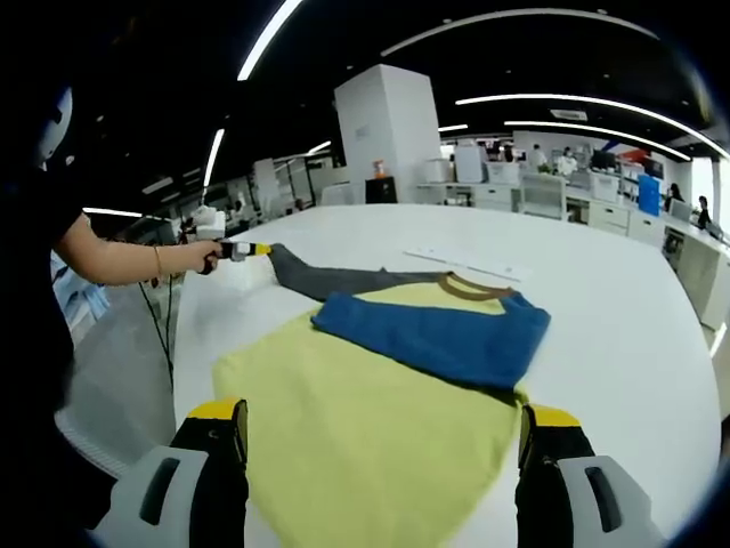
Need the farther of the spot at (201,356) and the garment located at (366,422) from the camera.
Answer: the spot at (201,356)
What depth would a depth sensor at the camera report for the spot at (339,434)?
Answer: ~0.20 meters
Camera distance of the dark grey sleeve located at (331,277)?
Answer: ~0.52 meters
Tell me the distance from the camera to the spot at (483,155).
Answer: ~2.06 meters
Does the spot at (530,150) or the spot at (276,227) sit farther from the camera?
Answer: the spot at (530,150)
